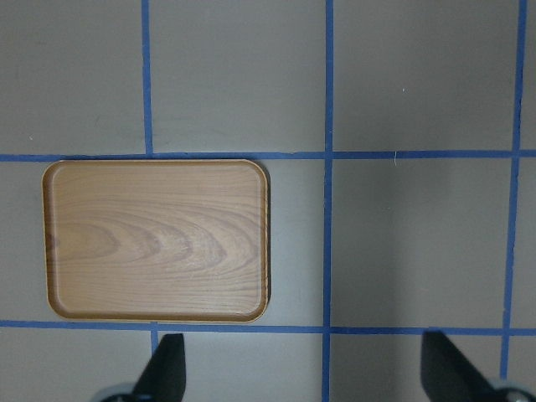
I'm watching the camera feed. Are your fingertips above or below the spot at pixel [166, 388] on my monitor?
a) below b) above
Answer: b)
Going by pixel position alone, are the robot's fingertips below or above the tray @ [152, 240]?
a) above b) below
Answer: b)
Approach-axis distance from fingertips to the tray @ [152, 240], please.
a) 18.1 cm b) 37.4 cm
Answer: b)
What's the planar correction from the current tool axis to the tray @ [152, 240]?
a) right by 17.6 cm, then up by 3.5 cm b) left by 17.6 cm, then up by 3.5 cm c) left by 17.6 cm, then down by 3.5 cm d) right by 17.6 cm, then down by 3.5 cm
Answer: c)
